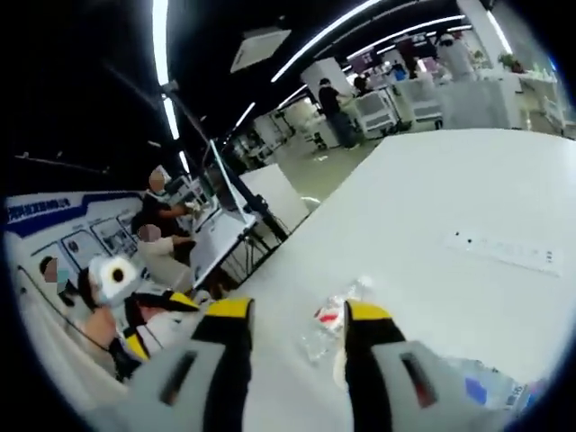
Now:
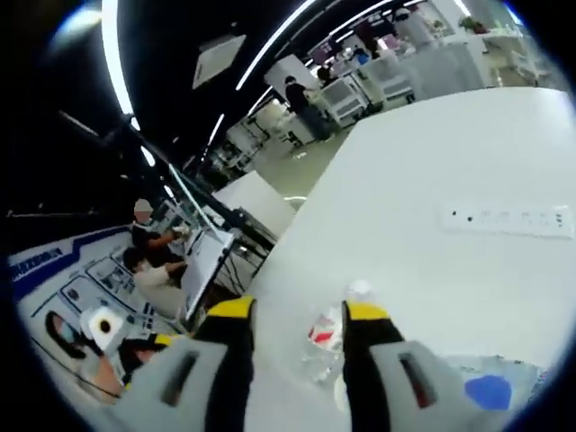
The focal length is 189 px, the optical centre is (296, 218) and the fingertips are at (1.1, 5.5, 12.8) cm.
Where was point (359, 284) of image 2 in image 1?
[364, 279]
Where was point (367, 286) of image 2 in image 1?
[371, 281]
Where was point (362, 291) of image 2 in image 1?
[367, 284]
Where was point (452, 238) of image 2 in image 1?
[454, 259]
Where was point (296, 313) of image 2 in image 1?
[302, 299]
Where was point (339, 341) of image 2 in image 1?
[342, 326]
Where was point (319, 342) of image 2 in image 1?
[324, 321]
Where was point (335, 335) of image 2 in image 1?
[339, 317]
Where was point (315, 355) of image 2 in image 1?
[315, 337]
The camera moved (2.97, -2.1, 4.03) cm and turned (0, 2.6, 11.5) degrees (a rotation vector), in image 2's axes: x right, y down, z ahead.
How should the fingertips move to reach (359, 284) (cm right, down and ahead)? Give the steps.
Same point in image 1: (364, 279)
Lens distortion: too large to triangulate
Depth by eye ≈ 26.4 cm
Right of the camera ≈ 9.6 cm
Down from the camera ≈ 10.2 cm
Offset = (right, down, depth) - fingertips = (9.6, 10.2, 26.4) - (1.1, 5.5, 12.8) = (8.5, 4.7, 13.6) cm
Between the fingers? no
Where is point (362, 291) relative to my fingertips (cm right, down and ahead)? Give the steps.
Same point in image 1: (367, 284)
Lens distortion: small
Corrected for the turn = (367, 284) rotated by (0, -2.6, -11.5) degrees = (369, 268)
Parallax in y = 268 - 291 = -23 px
Pixels from centre = 268 - 218 = 50 px
Depth = (focal length · move down - pixels from centre · move ahead) / parallax = (189 · (-2.1) - 50 · 4.03) / (-23) = (-396.9 - 201.5) / (-23) = -598.4 / (-23) = 26.0 cm
Right of the camera ≈ 10.0 cm
Down from the camera ≈ 11.1 cm
Offset = (right, down, depth) - fingertips = (10.0, 11.1, 26.0) - (1.1, 5.5, 12.8) = (8.9, 5.6, 13.2) cm
Between the fingers? no
